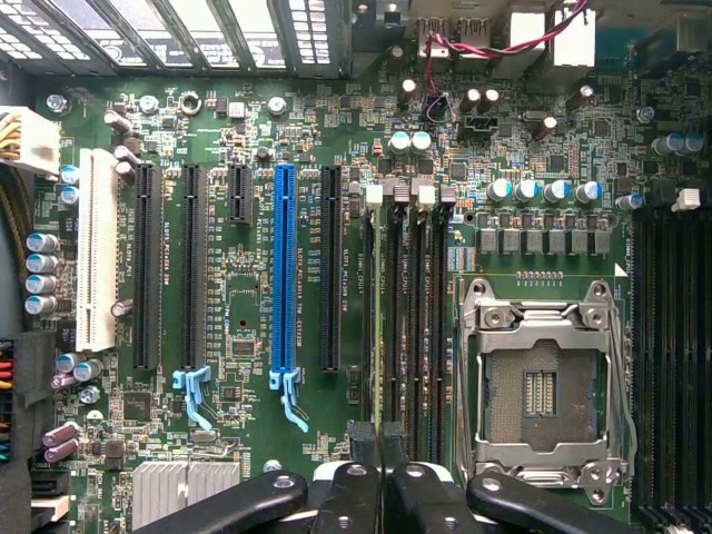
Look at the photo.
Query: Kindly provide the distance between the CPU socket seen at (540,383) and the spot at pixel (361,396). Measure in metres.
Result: ~0.082 m
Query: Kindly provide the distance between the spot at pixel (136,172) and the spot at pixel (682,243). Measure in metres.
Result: ~0.251 m
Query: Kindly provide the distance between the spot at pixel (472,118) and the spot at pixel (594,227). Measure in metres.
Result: ~0.077 m
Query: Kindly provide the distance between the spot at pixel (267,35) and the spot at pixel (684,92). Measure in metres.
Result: ~0.195 m
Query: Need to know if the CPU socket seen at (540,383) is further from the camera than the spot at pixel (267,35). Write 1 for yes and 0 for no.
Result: 1
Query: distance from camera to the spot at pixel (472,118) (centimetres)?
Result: ~19.3 cm
